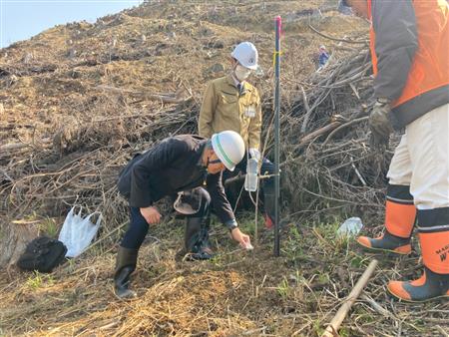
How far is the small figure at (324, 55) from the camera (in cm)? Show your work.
Endpoints: (321, 45), (320, 67)
Physical span: about 38.7 cm
Span in pixels = sqrt((321 - 320)^2 + (67 - 45)^2) = 22 px
Focal length: about 460 px
Distance from the camera = focal length * physical span / span in pixels = 460 * 38.7 / 22 = 809.2 cm
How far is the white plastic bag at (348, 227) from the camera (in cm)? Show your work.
Endpoints: (338, 227), (362, 227)
Physical span: about 19.3 cm
Span in pixels = 362 - 338 = 24 px
Distance from the camera = focal length * physical span / span in pixels = 460 * 19.3 / 24 = 369.9 cm
